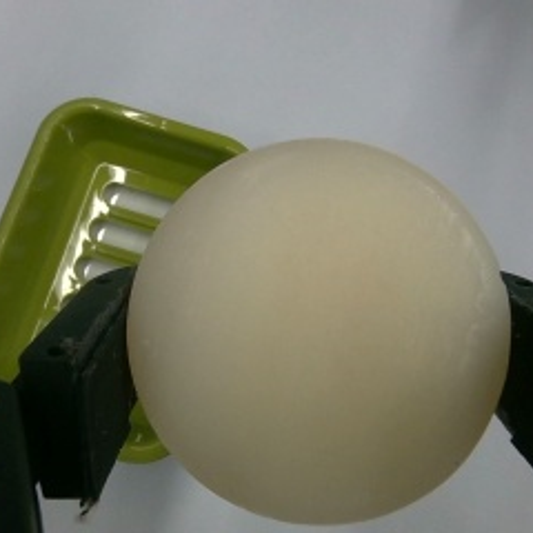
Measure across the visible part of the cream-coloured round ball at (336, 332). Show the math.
Real span ≈ 6.2 cm
Edges: (129, 332), (509, 332)
Apparent span = 509 - 129 = 380 px
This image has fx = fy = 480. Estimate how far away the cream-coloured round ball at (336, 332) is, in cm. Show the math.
Distance from the camera = focal length * real span / apparent span = 480 * 6.2 / 380 = 7.8 cm
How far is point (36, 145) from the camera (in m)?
0.189
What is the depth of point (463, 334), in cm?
7.5
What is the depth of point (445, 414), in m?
0.075
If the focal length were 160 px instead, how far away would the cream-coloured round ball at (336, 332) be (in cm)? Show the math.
Distance from the camera = focal length * real span / apparent span = 160 * 6.2 / 380 = 2.6 cm
